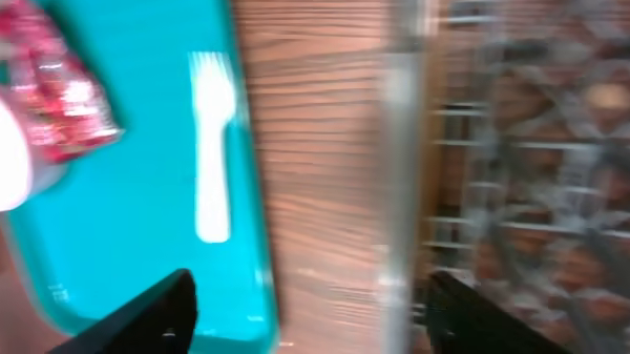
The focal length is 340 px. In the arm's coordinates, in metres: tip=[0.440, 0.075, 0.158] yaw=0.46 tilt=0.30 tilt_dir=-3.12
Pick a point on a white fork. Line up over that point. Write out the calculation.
White fork: at (213, 89)
Where the gripper would land: (371, 147)
Error right in the picture ≈ -0.121 m
Error up in the picture ≈ 0.038 m
Picture right, in the arm's axes = (cos(yaw), sin(yaw)) = (cos(0.46), sin(0.46)) = (0.896, 0.444)
Picture up, in the arm's axes = (-sin(yaw), cos(yaw)) = (-0.444, 0.896)
Move = error right × picture right + error up × picture up = -0.121 × (0.896, 0.444) + 0.038 × (-0.444, 0.896) = (-0.125, -0.020) m
Target = tip + move = (0.440, 0.075) + (-0.125, -0.020) = (0.315, 0.055) m
Length of the move = √((-0.125)² + (-0.020)²) = 0.127 m
Lined up before the move (within 0.02 m)? 0.127 ≥ 0.02, so no
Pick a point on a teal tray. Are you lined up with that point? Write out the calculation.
Teal tray: at (104, 234)
Where the gripper would land: (371, 147)
Error right in the picture ≈ -0.266 m
Error up in the picture ≈ -0.114 m
Picture right, in the arm's axes = (cos(yaw), sin(yaw)) = (cos(0.46), sin(0.46)) = (0.896, 0.444)
Picture up, in the arm's axes = (-sin(yaw), cos(yaw)) = (-0.444, 0.896)
Move = error right × picture right + error up × picture up = -0.266 × (0.896, 0.444) + (-0.114) × (-0.444, 0.896) = (-0.188, -0.220) m
Target = tip + move = (0.440, 0.075) + (-0.188, -0.220) = (0.252, -0.145) m
Length of the move = √((-0.188)² + (-0.220)²) = 0.289 m
Lined up (within 0.02 m)? 0.289 ≥ 0.02, so no
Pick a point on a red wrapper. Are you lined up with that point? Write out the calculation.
Red wrapper: at (57, 90)
Where the gripper would land: (371, 147)
Error right in the picture ≈ -0.261 m
Error up in the picture ≈ 0.034 m
Picture right, in the arm's axes = (cos(yaw), sin(yaw)) = (cos(0.46), sin(0.46)) = (0.896, 0.444)
Picture up, in the arm's axes = (-sin(yaw), cos(yaw)) = (-0.444, 0.896)
Move = error right × picture right + error up × picture up = -0.261 × (0.896, 0.444) + 0.034 × (-0.444, 0.896) = (-0.249, -0.085) m
Target = tip + move = (0.440, 0.075) + (-0.249, -0.085) = (0.191, -0.010) m
Length of the move = √((-0.249)² + (-0.085)²) = 0.263 m
Lined up (within 0.02 m)? 0.263 ≥ 0.02, so no
